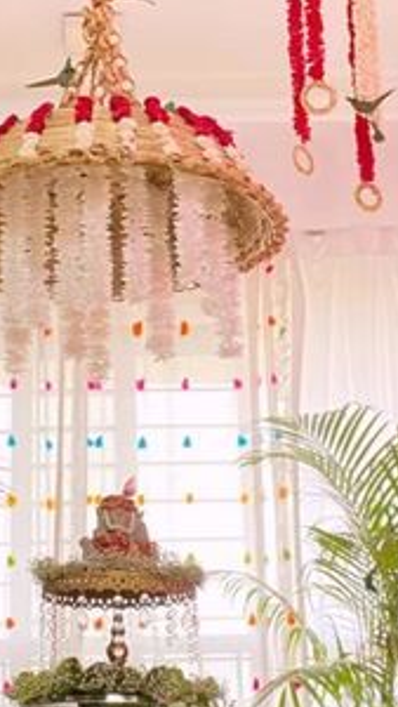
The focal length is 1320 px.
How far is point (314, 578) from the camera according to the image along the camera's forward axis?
5.38m

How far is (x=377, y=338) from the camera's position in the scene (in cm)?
572

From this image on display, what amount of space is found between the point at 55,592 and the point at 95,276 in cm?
89

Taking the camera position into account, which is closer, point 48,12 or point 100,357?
point 100,357

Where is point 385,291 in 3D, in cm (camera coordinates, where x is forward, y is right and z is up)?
(577, 80, 27)

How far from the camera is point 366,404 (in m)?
5.60

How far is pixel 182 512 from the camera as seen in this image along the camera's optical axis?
18.3 feet

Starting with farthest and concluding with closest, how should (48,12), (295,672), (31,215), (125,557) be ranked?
(48,12) > (295,672) > (125,557) > (31,215)

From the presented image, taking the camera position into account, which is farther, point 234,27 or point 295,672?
point 234,27

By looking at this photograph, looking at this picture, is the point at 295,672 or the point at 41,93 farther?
the point at 41,93

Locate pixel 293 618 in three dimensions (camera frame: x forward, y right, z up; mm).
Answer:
(4920, 349, -985)

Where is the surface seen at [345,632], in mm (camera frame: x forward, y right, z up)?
(5319, 584, -1119)

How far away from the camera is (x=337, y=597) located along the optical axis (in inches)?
187

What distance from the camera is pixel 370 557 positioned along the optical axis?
15.0 ft

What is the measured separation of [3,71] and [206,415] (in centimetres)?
172

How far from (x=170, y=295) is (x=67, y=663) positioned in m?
0.93

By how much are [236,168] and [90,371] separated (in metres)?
0.63

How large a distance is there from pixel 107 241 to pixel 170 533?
3.14m

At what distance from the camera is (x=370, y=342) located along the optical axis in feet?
18.7

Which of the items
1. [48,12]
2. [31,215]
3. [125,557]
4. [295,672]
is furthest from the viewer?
[48,12]

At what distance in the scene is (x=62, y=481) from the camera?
537 cm

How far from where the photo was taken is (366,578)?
454cm

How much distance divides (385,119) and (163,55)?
1.06 m
